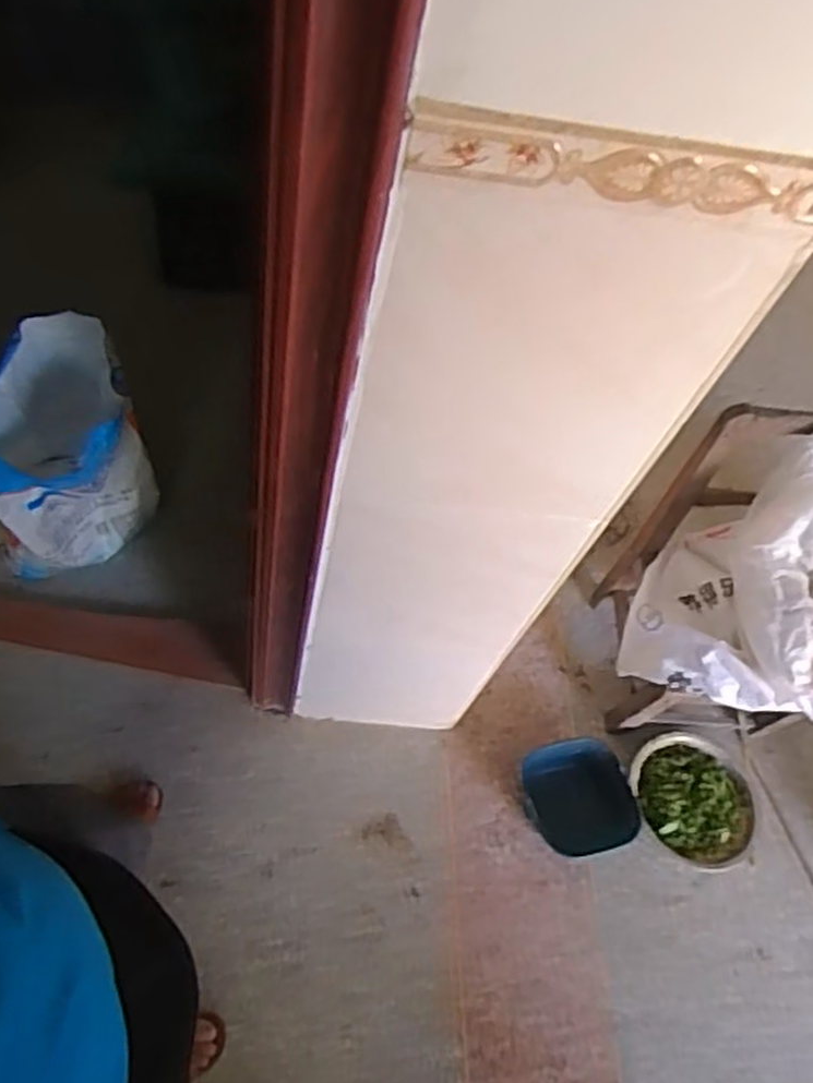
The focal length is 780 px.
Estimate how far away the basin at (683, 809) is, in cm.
155.7
